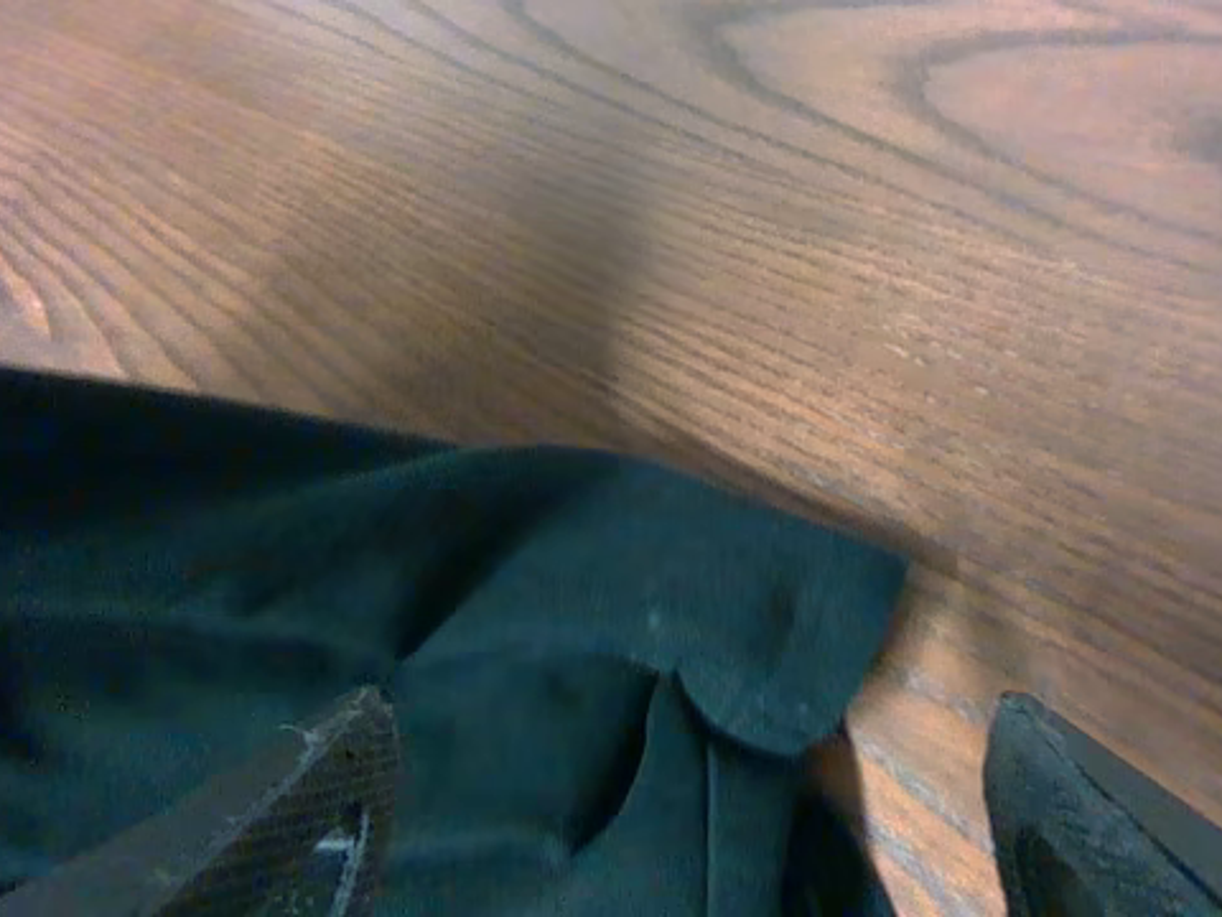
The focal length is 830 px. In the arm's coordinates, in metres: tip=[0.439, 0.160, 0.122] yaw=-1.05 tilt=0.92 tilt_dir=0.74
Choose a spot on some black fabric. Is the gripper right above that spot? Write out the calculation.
Black fabric: pixel (182, 561)
Spot straight below the gripper: (837, 813)
Offset right in the image ≈ -0.198 m
Offset up in the image ≈ 0.073 m
Image right, in the arm's axes = (cos(yaw), sin(yaw)) = (cos(-1.05), sin(-1.05)) = (0.498, -0.867)
Image up, in the arm's axes = (-sin(yaw), cos(yaw)) = (0.867, 0.498)
Move = offset right · image right + offset up · image up = -0.198 · (0.498, -0.867) + 0.073 · (0.867, 0.498) = (-0.035, 0.208) m
Target = tip + move = (0.439, 0.160) + (-0.035, 0.208) = (0.404, 0.368) m
Length of the move = √((-0.035)² + 0.208²) = 0.211 m
Lined up (within 0.02 m)? 0.211 ≥ 0.02, so no
